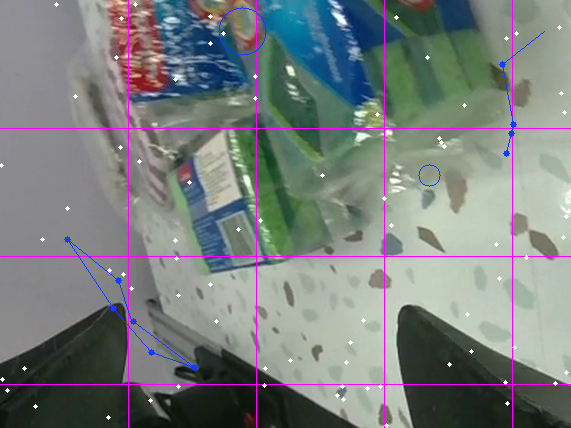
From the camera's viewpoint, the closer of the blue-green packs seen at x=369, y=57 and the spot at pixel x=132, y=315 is the blue-green packs seen at x=369, y=57.
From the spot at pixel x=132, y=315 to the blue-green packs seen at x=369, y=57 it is 0.679 metres.
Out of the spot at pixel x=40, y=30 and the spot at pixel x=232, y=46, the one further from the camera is the spot at pixel x=40, y=30.
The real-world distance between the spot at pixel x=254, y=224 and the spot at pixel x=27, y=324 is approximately 0.562 metres.
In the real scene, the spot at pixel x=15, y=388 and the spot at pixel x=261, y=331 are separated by 0.404 metres, point to point.
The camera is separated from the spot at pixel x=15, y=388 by 0.086 metres.
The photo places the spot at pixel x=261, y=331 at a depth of 0.483 metres.
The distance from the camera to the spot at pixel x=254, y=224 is 0.286 metres.
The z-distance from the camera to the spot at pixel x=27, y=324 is 0.722 metres.
